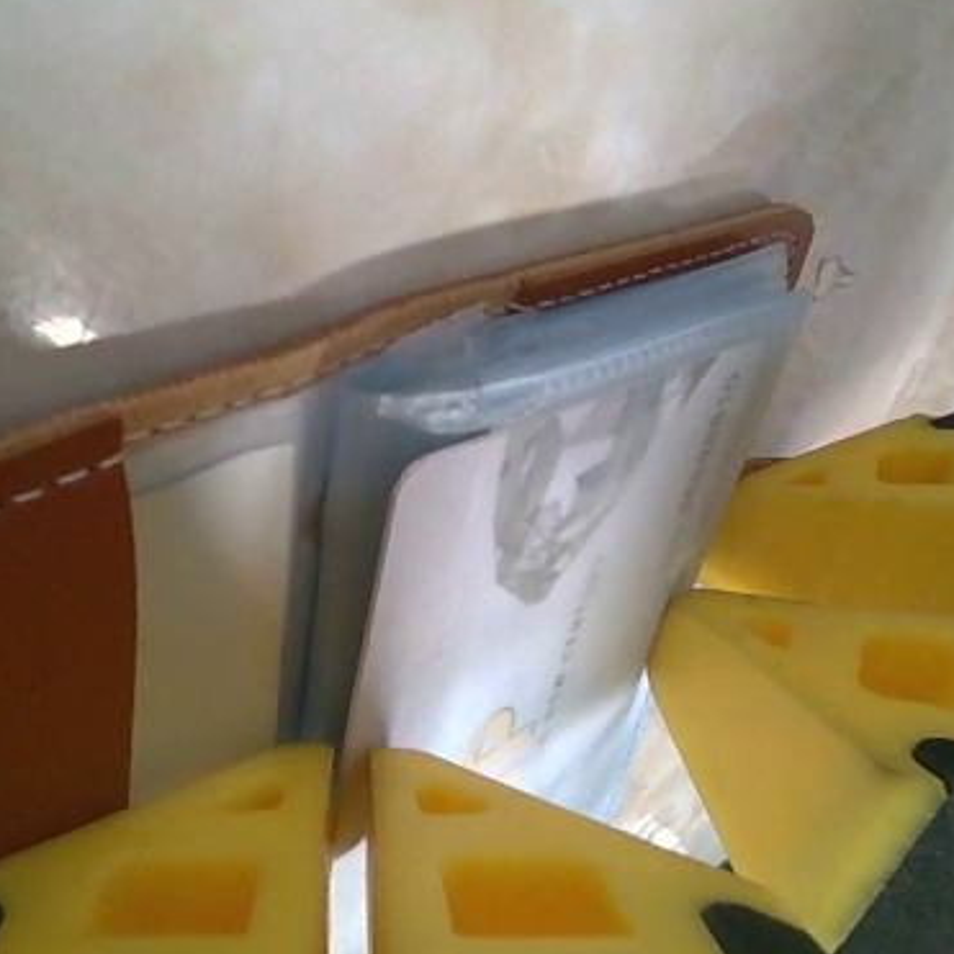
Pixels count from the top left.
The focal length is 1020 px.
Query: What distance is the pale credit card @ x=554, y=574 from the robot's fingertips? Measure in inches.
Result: ~1.1 in
